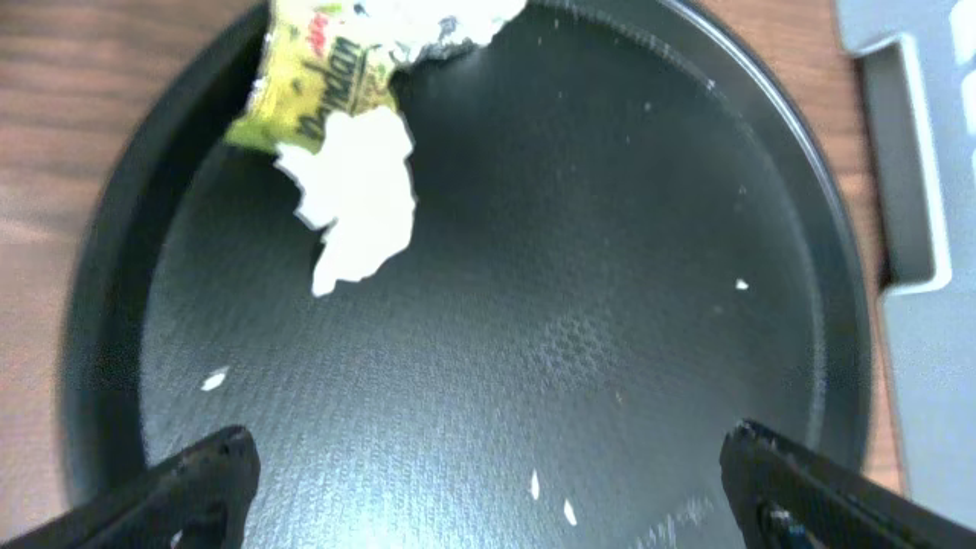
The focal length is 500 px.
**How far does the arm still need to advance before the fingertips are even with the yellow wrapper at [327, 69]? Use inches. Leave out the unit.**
4.6

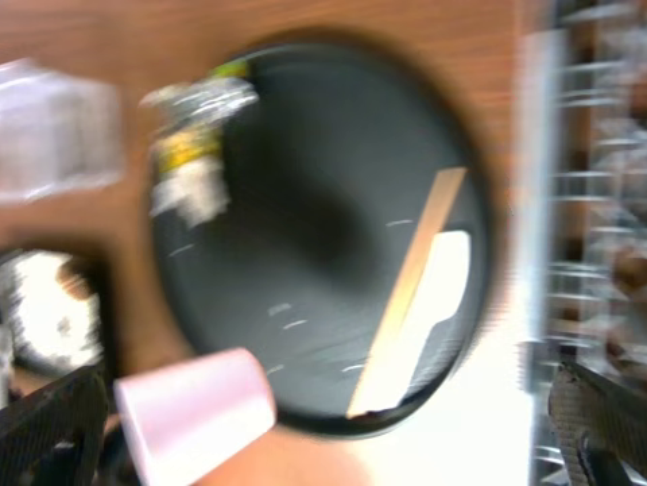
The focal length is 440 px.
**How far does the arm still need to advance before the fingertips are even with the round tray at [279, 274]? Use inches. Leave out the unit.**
12.0

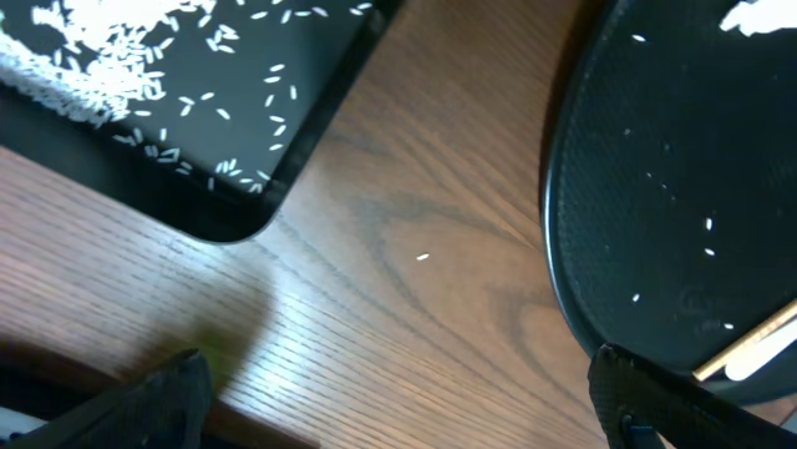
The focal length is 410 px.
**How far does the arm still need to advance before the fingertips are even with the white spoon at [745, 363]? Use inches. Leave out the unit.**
6.2

